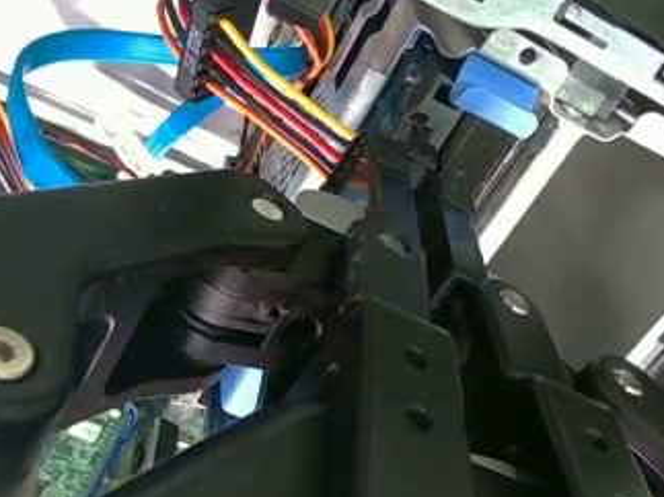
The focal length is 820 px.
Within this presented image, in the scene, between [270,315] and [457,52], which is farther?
[457,52]

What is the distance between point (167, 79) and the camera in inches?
12.37

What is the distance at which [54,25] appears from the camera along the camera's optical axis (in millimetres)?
303

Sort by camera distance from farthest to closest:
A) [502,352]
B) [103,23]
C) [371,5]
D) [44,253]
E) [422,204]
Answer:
[103,23] > [371,5] > [422,204] > [502,352] > [44,253]

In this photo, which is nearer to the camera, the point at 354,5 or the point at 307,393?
the point at 307,393

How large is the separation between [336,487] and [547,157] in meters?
0.110

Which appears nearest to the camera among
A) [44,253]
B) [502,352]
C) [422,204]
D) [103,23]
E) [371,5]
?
[44,253]

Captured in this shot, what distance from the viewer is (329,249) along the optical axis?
0.393ft

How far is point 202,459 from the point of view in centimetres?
7.5

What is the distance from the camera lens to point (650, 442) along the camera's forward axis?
0.352ft

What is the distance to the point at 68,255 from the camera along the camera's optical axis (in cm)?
8.4

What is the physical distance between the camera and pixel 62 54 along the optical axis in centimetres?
17.6

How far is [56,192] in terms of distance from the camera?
92 mm

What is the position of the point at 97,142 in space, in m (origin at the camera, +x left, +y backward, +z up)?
(0.093, -0.325, 0.042)

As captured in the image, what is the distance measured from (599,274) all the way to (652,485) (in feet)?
0.426

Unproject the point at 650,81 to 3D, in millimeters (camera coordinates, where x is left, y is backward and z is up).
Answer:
(-57, -143, 30)

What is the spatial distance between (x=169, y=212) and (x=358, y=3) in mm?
125

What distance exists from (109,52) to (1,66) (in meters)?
0.149

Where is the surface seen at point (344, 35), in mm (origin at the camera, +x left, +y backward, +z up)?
(-3, -211, 55)

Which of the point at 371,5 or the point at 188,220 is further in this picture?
the point at 371,5

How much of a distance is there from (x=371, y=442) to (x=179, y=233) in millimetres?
36

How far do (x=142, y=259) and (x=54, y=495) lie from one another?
0.362 m

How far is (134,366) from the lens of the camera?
0.346 ft
